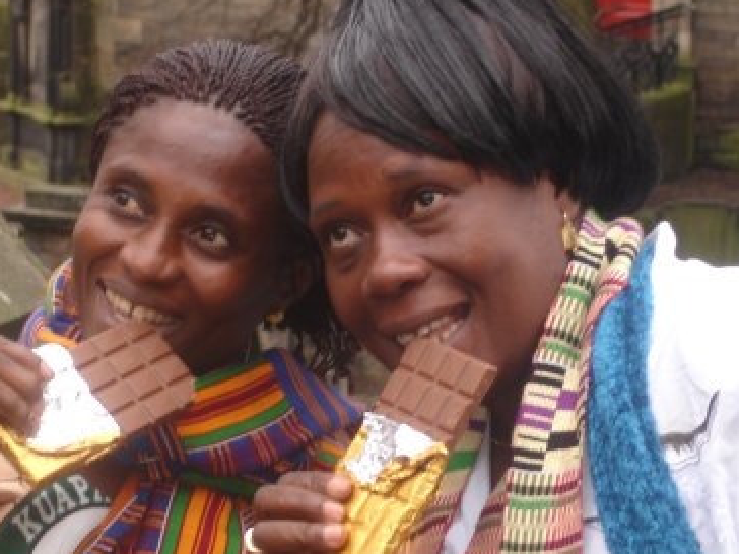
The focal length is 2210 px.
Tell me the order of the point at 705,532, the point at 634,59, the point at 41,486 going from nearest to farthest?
the point at 705,532 → the point at 41,486 → the point at 634,59

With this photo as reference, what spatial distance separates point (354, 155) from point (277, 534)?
1.32ft

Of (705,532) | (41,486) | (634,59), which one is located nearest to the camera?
(705,532)

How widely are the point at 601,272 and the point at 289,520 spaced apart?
1.36 feet

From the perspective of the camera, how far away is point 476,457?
7.84ft

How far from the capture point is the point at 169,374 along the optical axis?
2.48m

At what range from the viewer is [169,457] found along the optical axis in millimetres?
2601

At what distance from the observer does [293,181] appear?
2.46 m

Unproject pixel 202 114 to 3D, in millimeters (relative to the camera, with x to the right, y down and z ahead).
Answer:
(-199, -193, 2628)

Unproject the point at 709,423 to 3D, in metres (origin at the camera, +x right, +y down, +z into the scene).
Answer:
(0.32, 0.14, 2.10)

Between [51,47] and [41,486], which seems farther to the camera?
[51,47]

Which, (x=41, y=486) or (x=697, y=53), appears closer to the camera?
(x=41, y=486)

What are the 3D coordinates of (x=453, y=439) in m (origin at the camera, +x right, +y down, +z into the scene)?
(0.09, 0.16, 2.24)

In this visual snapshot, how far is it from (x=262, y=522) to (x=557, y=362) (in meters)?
0.34

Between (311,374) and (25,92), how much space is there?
20.7m

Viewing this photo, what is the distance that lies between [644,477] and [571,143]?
41 cm

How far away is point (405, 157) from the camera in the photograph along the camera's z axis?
2.25 m

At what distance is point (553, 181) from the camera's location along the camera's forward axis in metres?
2.34

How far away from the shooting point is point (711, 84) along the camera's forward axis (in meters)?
23.2

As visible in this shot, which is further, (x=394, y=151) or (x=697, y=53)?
(x=697, y=53)

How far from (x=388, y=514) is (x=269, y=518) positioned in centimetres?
13

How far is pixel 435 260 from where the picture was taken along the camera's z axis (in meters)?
2.25

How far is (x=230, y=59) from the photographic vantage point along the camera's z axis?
8.81ft
